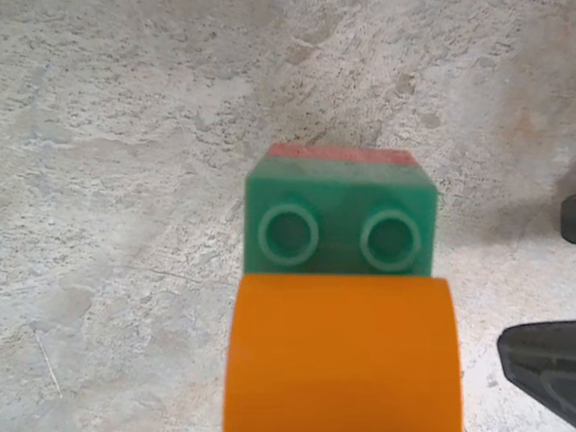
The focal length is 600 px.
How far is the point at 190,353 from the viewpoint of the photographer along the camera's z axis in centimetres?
20.8

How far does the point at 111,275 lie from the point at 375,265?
129 mm

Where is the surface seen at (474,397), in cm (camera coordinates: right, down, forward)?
(6.5, 5.8, 20.3)

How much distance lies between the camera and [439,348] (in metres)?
0.078

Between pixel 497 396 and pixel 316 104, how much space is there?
0.363 ft

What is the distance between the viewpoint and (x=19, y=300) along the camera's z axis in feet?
0.687

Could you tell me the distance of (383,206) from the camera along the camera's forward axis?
95 mm

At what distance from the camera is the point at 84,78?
0.624ft

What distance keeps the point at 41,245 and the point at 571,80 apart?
0.174m

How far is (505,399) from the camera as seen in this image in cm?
20.2

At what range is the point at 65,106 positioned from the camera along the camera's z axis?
193 millimetres

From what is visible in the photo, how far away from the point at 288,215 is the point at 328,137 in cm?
9.3

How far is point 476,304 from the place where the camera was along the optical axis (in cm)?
19.5

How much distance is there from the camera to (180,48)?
18.5cm

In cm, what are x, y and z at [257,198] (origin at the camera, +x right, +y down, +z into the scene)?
(-0.4, -0.3, 9.7)

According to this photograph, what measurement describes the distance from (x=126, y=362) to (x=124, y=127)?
0.242ft

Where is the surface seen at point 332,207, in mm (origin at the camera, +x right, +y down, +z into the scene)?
(8, -1, 97)
